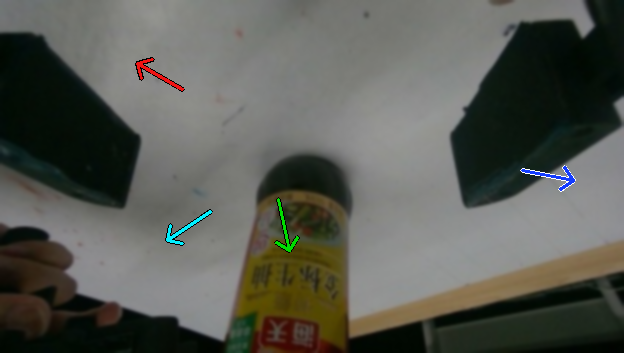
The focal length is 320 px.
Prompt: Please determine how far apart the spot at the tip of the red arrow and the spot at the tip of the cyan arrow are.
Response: 0.191 m

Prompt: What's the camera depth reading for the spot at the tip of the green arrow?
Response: 0.161 m

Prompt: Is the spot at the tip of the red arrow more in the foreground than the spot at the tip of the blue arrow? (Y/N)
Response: Y

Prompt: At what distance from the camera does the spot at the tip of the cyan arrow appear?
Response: 0.312 m

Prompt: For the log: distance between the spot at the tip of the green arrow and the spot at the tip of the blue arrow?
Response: 0.200 m

